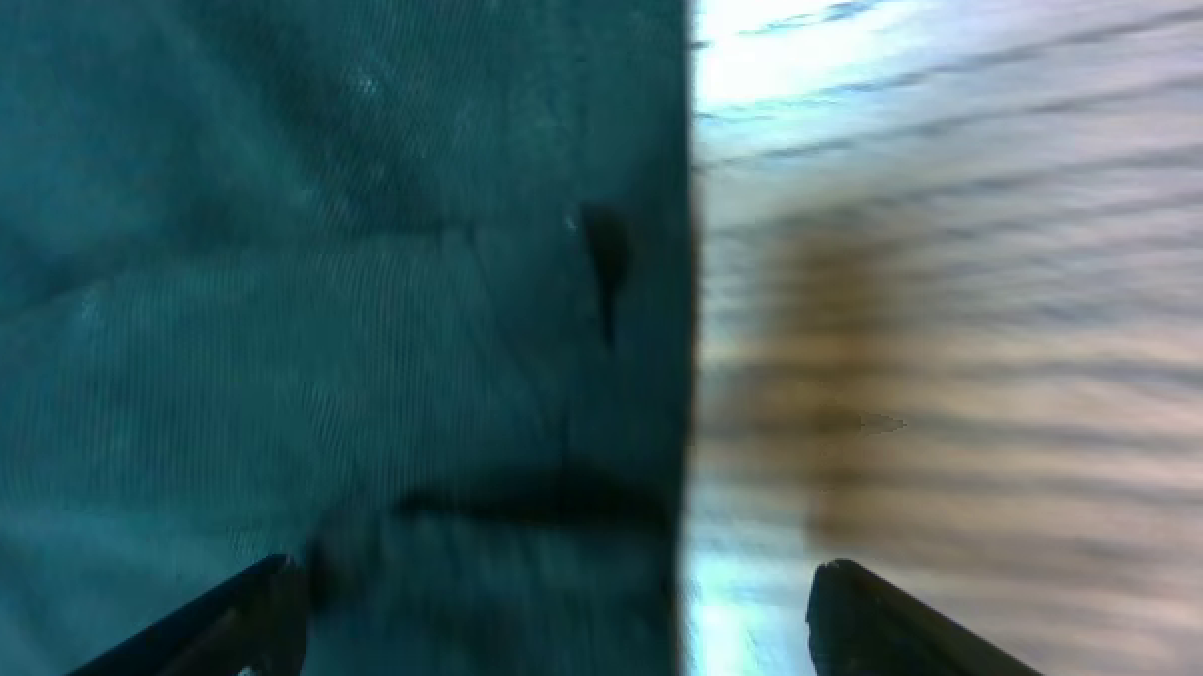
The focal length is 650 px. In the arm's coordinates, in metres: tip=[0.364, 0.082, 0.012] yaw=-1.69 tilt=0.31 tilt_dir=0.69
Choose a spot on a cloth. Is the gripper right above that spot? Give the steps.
Cloth: at (307, 249)
Where the gripper would land: (578, 538)
Offset right in the picture ≈ -0.050 m
Offset up in the picture ≈ 0.047 m
Picture right, in the arm's axes = (cos(yaw), sin(yaw)) = (cos(-1.69), sin(-1.69)) = (-0.119, -0.993)
Picture up, in the arm's axes = (-sin(yaw), cos(yaw)) = (0.993, -0.119)
Move = offset right * picture right + offset up * picture up = -0.050 * (-0.119, -0.993) + 0.047 * (0.993, -0.119) = (0.053, 0.044) m
New position = tip + move = (0.364, 0.082) + (0.053, 0.044) = (0.417, 0.126) m
Distance to move = sqrt(0.053^2 + 0.044^2) = 0.069 m
Lined up (within 0.02 m)? 0.069 >= 0.02, so no
